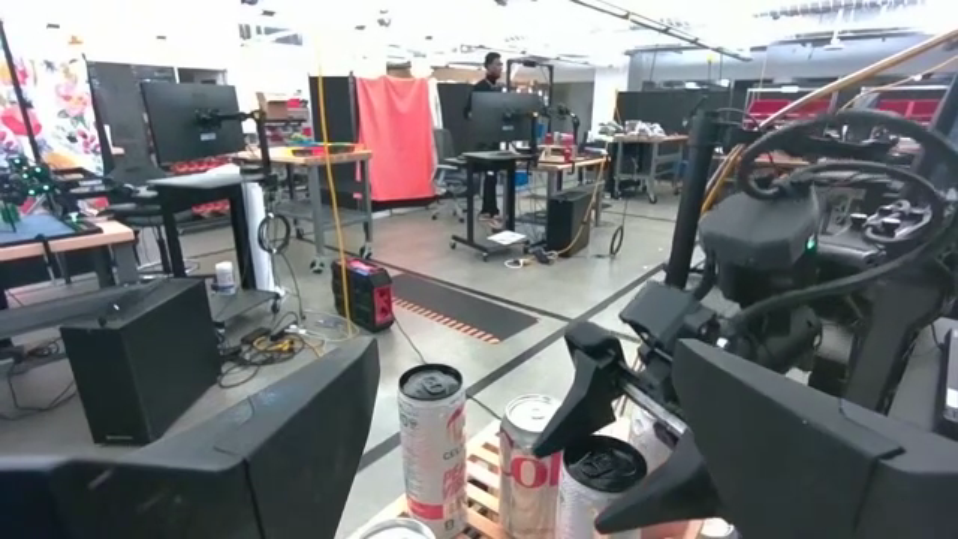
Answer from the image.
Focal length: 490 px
How far apart are the jaw tips and the pale can near (603, 464)?
A: 14 cm
B: 25 cm
C: 8 cm
B

